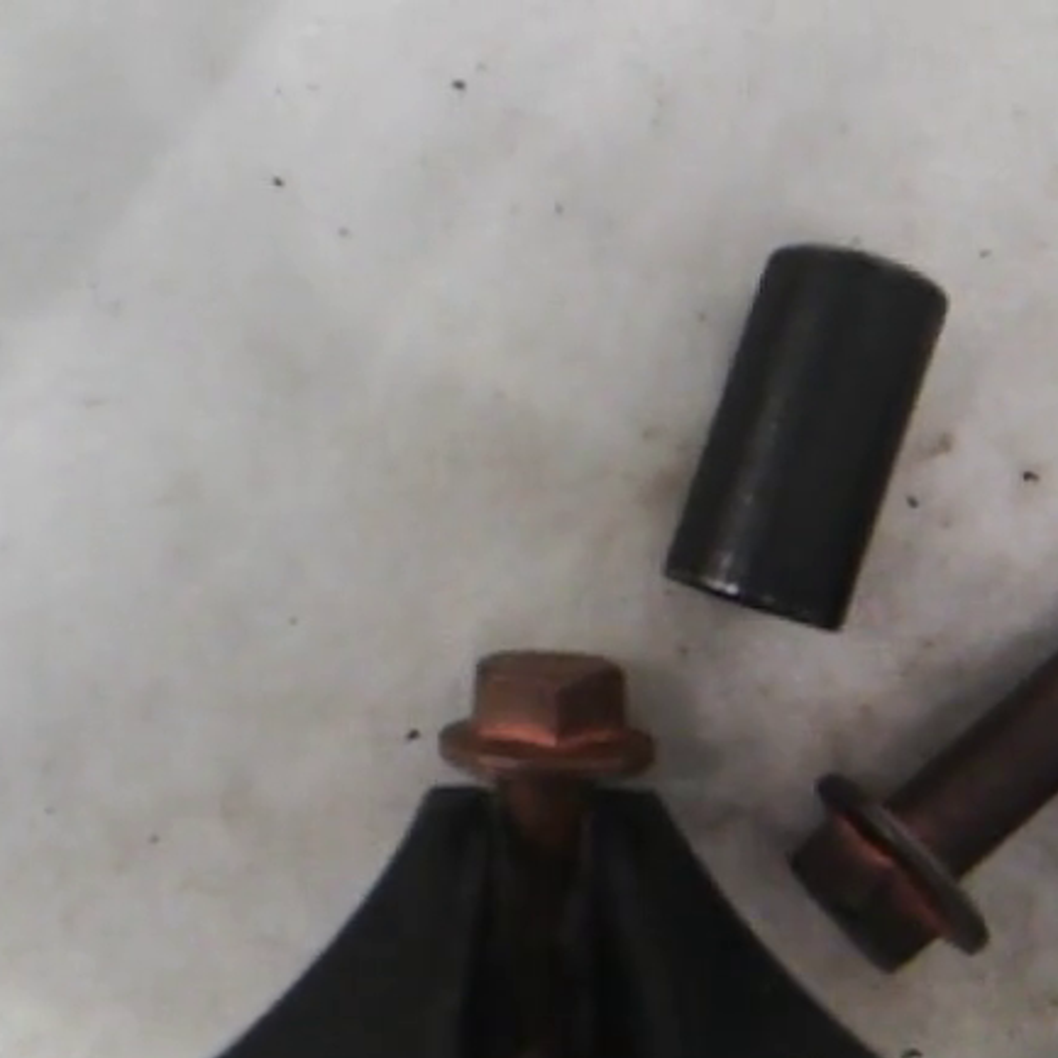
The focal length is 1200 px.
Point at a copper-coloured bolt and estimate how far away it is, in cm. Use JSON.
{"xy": [541, 724], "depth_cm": 11.6}
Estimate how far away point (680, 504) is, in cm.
13.9
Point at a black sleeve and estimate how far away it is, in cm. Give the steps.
Position in the image: (807, 438)
Edges: (748, 607), (866, 255)
Size in the image = √((866 - 748)² + (607 - 255)²) = 371 px
True size ≈ 3.8 cm
Depth = focal length · true size / size in the image = 1200 · 3.8 / 371 = 12.3 cm
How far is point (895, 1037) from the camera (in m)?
0.14
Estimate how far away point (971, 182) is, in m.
0.14
